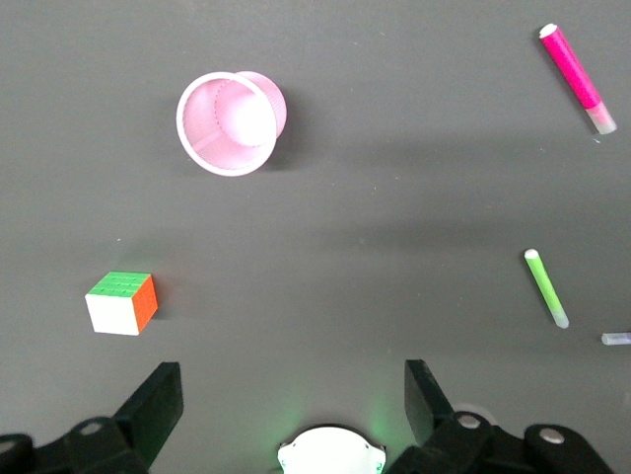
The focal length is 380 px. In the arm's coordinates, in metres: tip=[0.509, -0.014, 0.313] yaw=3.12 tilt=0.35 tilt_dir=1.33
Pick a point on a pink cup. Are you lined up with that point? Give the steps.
Pink cup: pixel (231, 122)
Going straight down, the gripper lands at: (329, 181)
Offset right in the image ≈ -0.110 m
Offset up in the image ≈ 0.070 m
Image right, in the arm's axes = (cos(yaw), sin(yaw)) = (cos(3.12), sin(3.12)) = (-1.000, 0.022)
Image up, in the arm's axes = (-sin(yaw), cos(yaw)) = (-0.022, -1.000)
Move = offset right * image right + offset up * image up = -0.110 * (-1.000, 0.022) + 0.070 * (-0.022, -1.000) = (0.108, -0.072) m
Goal = tip + move = (0.509, -0.014) + (0.108, -0.072) = (0.617, -0.086) m
Length of the move = sqrt(0.108^2 + (-0.072)^2) = 0.130 m
Lined up (within 0.02 m)? 0.130 >= 0.02, so no
